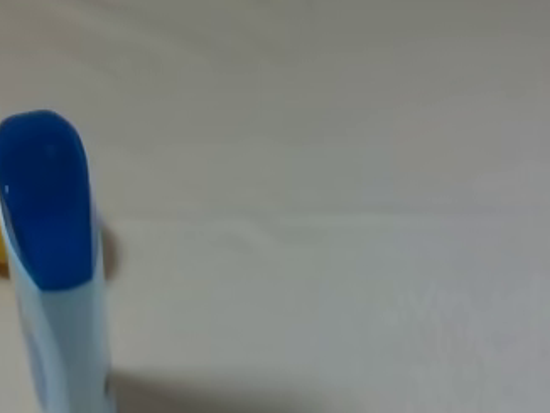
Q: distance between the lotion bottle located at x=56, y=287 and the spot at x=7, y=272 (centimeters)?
17.4 cm

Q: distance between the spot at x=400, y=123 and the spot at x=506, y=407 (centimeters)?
19.2 cm

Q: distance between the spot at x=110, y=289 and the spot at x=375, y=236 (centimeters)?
14.3 cm

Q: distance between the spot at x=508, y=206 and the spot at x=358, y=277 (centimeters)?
10.0 cm

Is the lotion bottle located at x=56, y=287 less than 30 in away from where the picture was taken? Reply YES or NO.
YES

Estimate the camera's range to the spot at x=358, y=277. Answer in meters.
0.532 m

